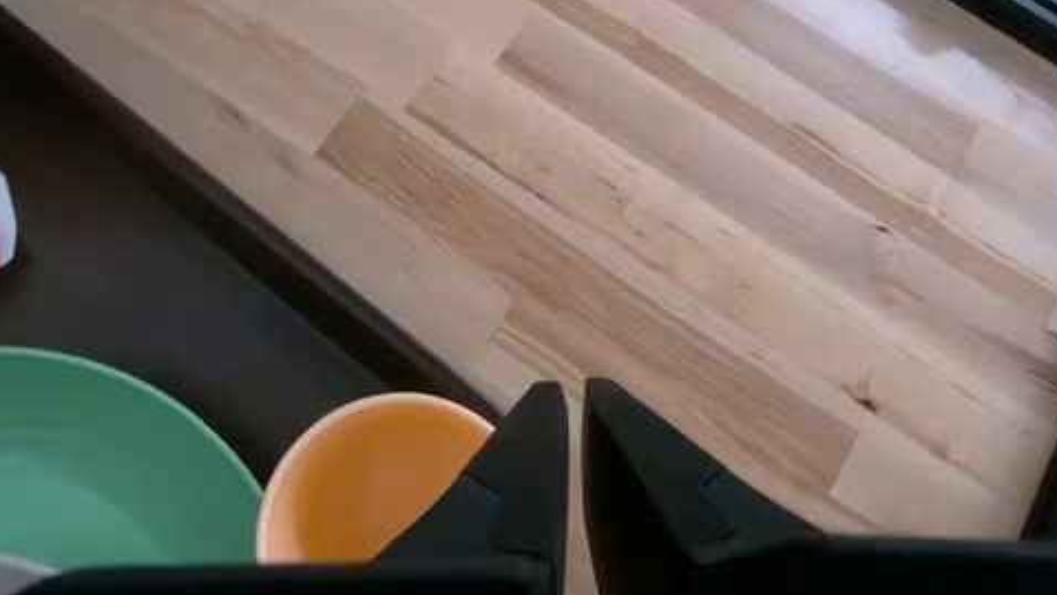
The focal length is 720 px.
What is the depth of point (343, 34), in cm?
36.0
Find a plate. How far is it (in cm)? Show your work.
Pixel: (7, 450)
Endpoints: (6, 347), (20, 555)
Size in pixels = √((20 − 6)² + (555 − 347)²) = 208 px
Physical size ≈ 8.2 cm
Depth = focal length × physical size ÷ size in pixels = 720 × 8.2 ÷ 208 = 28.4 cm
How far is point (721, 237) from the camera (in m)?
0.352
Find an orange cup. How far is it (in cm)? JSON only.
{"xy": [317, 503], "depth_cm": 20.8}
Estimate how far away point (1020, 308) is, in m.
0.359
